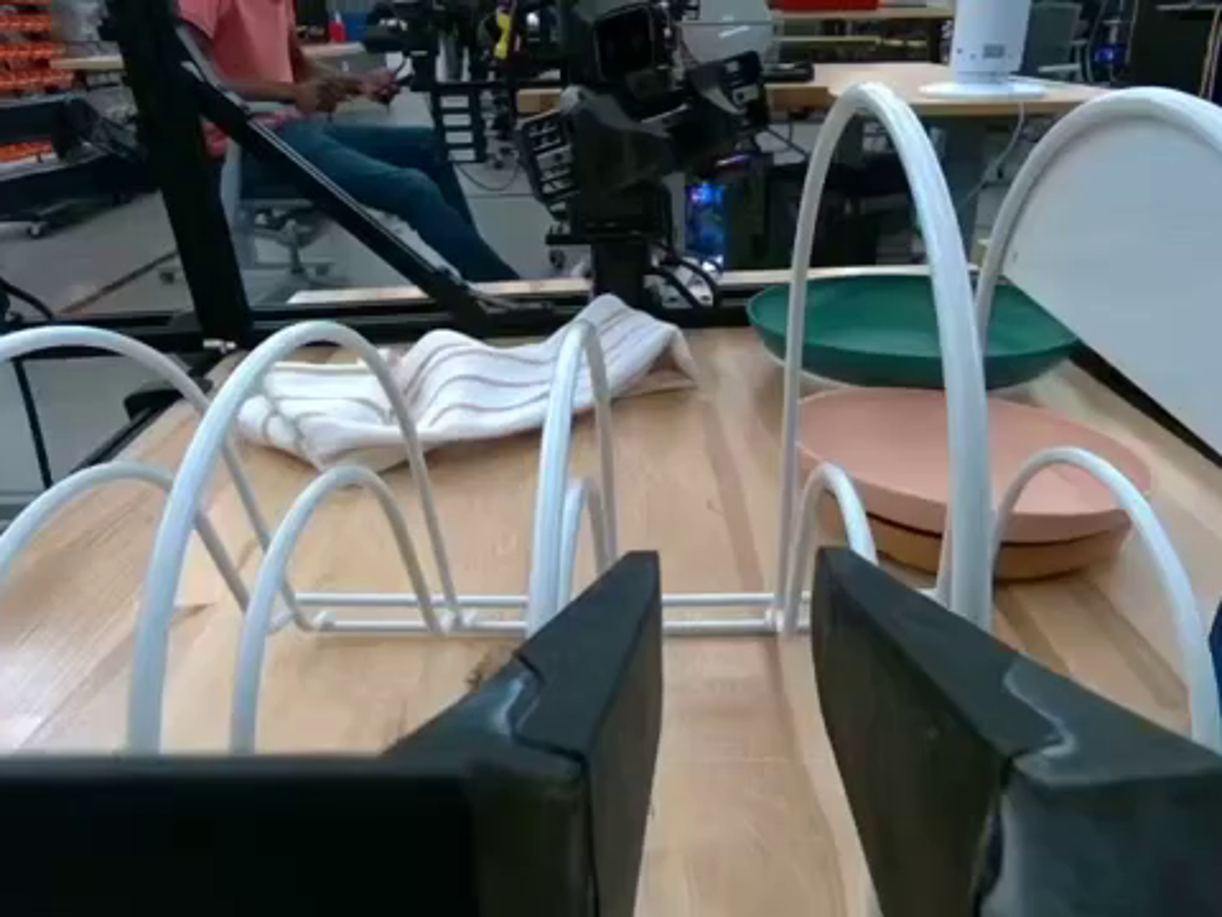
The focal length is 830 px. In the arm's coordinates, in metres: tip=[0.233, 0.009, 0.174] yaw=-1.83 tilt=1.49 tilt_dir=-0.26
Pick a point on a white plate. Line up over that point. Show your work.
White plate: at (1213, 383)
Going straight down, the gripper lands: below the image
Offset right in the image ≈ 0.096 m
Offset up in the image ≈ 0.059 m
Image right, in the arm's axes = (cos(yaw), sin(yaw)) = (cos(-1.83), sin(-1.83)) = (-0.256, -0.967)
Image up, in the arm's axes = (-sin(yaw), cos(yaw)) = (0.967, -0.256)
Move = offset right × image right + offset up × image up = 0.096 × (-0.256, -0.967) + 0.059 × (0.967, -0.256) = (0.032, -0.108) m
Goal = tip + move = (0.233, 0.009) + (0.032, -0.108) = (0.265, -0.099) m
Distance to move = √(0.032² + (-0.108)²) = 0.113 m
Already lined up (within 0.02 m)? 0.113 ≥ 0.02, so no
